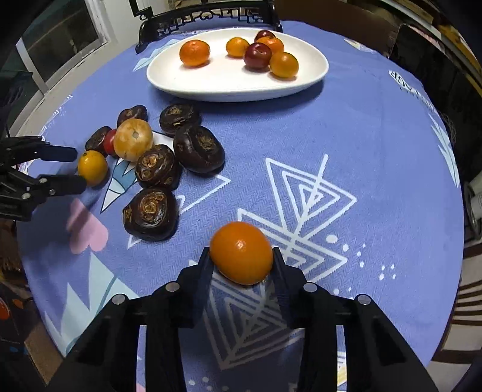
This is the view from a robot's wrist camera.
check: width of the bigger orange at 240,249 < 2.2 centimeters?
Nope.
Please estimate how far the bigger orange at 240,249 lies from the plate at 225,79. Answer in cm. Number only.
20.9
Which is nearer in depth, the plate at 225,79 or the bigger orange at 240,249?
bigger orange
